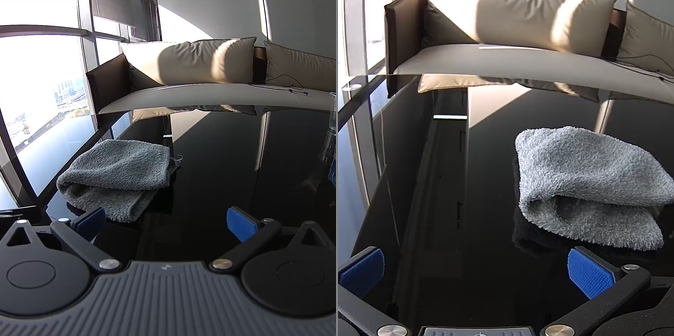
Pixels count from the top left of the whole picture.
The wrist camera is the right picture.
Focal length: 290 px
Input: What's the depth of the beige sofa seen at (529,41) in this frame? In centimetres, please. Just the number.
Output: 127.2
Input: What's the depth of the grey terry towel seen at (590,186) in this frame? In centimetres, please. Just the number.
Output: 22.0
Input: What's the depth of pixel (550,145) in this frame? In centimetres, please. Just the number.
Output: 25.3
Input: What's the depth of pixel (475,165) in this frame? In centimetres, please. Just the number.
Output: 29.3
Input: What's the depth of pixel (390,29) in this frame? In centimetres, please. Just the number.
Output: 73.4
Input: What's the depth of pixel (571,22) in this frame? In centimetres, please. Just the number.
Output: 125.3
